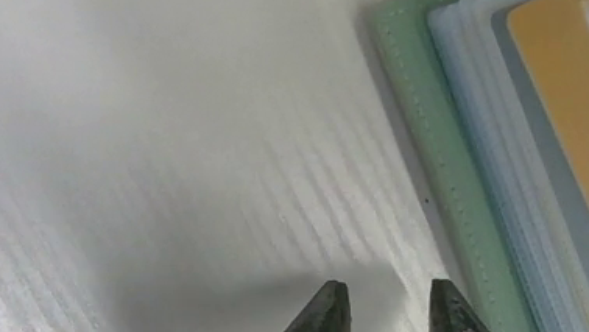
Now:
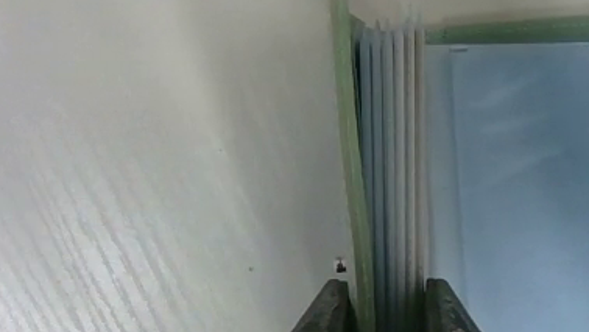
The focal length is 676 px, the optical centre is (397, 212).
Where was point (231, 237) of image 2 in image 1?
[408, 162]
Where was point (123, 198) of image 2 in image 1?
[291, 118]
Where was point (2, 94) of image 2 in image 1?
out of view
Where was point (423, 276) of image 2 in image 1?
moved
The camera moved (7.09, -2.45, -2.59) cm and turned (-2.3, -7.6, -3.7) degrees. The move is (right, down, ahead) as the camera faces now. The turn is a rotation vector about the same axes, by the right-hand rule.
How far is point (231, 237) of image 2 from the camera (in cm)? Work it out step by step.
Same point in image 1: (408, 162)
Lens distortion: small
Without the rotation = (408, 162) rotated by (2.3, 7.6, 3.7) degrees = (503, 138)
Parallax in x = 503 − 231 = 272 px
Pixels from centre = 503 − 397 = 106 px
Depth = (focal length × move right − pixels from centre × move ahead) ÷ parallax = (676 × 7.09 − 106 × (-2.59)) ÷ 272 = (4792.84 − (-274.54)) ÷ 272 = 5067.38 ÷ 272 = 18.6 cm
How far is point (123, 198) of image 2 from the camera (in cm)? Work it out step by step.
Same point in image 1: (291, 118)
Lens distortion: small
Without the rotation = (291, 118) rotated by (2.3, 7.6, 3.7) degrees = (388, 88)
Parallax in x = 388 − 123 = 265 px
Pixels from centre = 388 − 397 = -9 px
Depth = (focal length × move right − pixels from centre × move ahead) ÷ parallax = (676 × 7.09 − (-9) × (-2.59)) ÷ 265 = (4792.84 − 23.31) ÷ 265 = 4769.53 ÷ 265 = 18.0 cm
